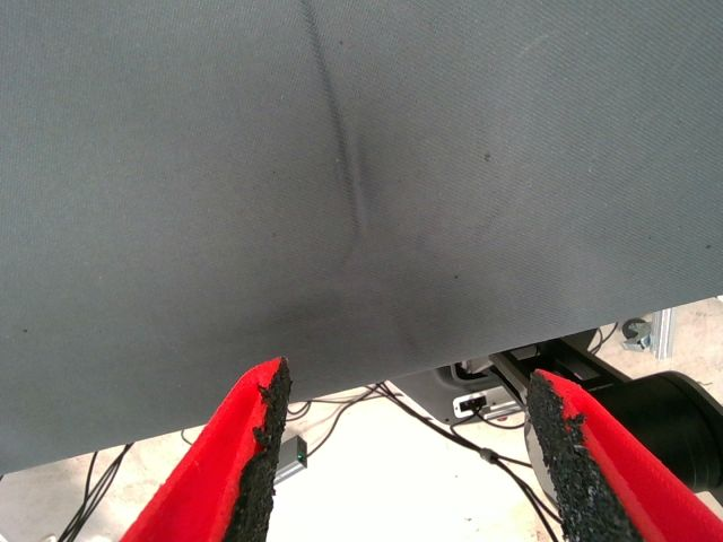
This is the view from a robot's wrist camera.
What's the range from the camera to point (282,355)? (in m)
0.178m
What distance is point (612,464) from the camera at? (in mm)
69mm
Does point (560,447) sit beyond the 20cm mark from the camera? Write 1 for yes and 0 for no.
0
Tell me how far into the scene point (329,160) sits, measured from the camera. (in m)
0.147m
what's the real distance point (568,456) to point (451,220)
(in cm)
10.0cm
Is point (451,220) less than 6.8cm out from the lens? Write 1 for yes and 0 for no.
0
